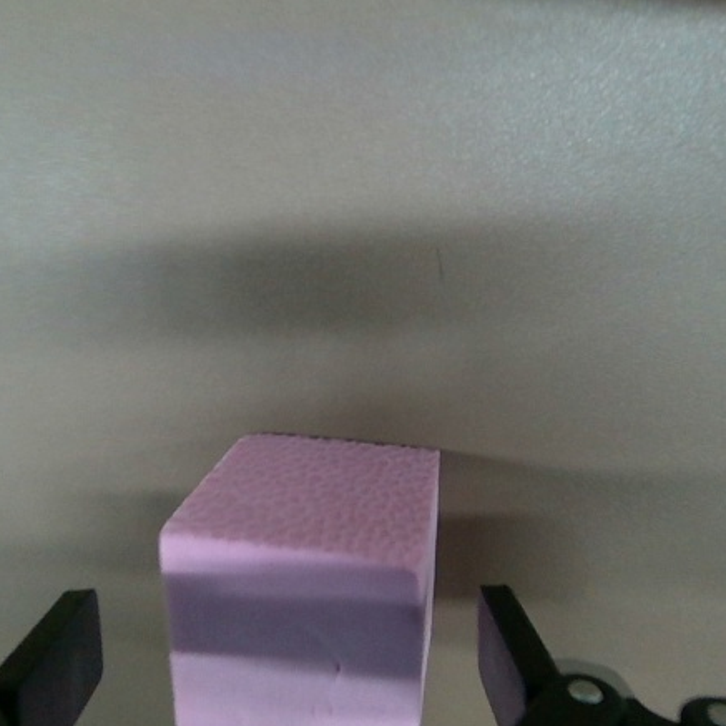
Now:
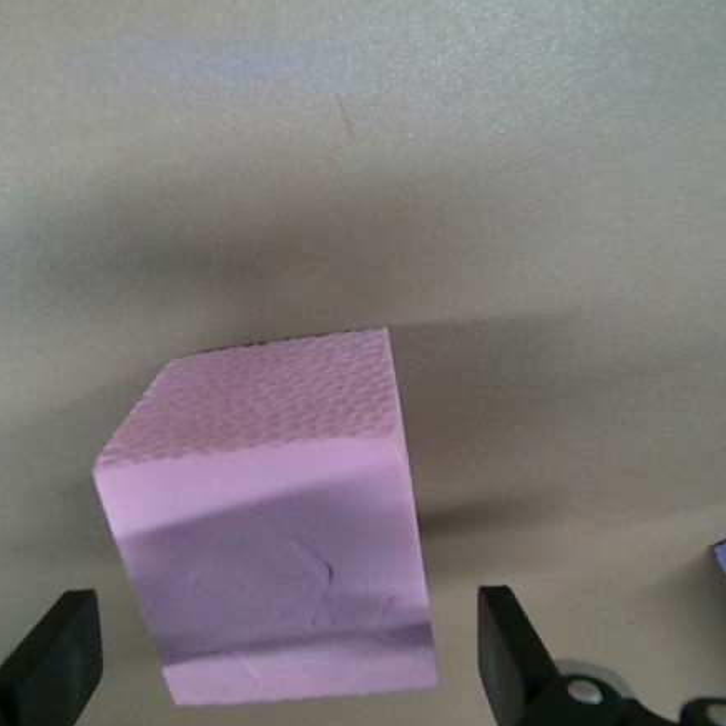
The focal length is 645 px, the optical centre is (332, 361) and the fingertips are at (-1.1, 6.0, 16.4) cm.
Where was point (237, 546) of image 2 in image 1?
[265, 626]
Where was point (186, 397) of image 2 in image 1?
[249, 480]
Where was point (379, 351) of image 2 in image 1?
[426, 476]
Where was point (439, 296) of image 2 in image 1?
[492, 434]
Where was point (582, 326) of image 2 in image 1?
[620, 489]
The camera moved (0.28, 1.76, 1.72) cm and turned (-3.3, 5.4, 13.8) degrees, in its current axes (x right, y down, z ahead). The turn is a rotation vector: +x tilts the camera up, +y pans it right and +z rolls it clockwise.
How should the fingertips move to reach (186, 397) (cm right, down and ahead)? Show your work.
In image 1: (249, 480)
Lens distortion: small
Corrected for the turn = (249, 480) rotated by (3.3, -5.4, -13.8) degrees = (215, 467)
Disparity in y = 467 − 397 = 70 px
Pixels from centre = 467 − 361 = 106 px
Depth = (focal length × move down − pixels from centre × move ahead) / disparity = (645 × 1.76 − 106 × 1.72) / 70 = (1135.2 − 182.32) / 70 = 952.88 / 70 = 13.6 cm
Right of the camera = (x − centre x) × depth / focal length = (186 − 332) × 13.6 / 645 = -3.1 cm
Down from the camera = (y − centre y) × depth / focal length = (397 − 361) × 13.6 / 645 = 0.8 cm
From the fingertips = (right, down, depth) − fingertips = (-3.1, 0.8, 13.6) − (-1.1, 6.0, 16.4) = (-2.0, -5.2, -2.8) cm
Between the fingers? no
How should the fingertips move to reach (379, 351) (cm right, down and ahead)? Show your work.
In image 1: (426, 476)
Lens distortion: small
Corrected for the turn = (426, 476) rotated by (3.3, -5.4, -13.8) degrees = (384, 419)
Disparity in y = 419 − 351 = 68 px
Pixels from centre = 419 − 361 = 58 px
Depth = (focal length × move down − pixels from centre × move ahead) / disparity = (645 × 1.76 − 58 × 1.72) / 68 = (1135.2 − 99.76) / 68 = 1035.44 / 68 = 15.2 cm
Right of the camera = (x − centre x) × depth / focal length = (379 − 332) × 15.2 / 645 = 1.1 cm
Down from the camera = (y − centre y) × depth / focal length = (351 − 361) × 15.2 / 645 = -0.2 cm
From the fingertips = (right, down, depth) − fingertips = (1.1, -0.2, 15.2) − (-1.1, 6.0, 16.4) = (2.2, -6.2, -1.2) cm
Between the fingers? no
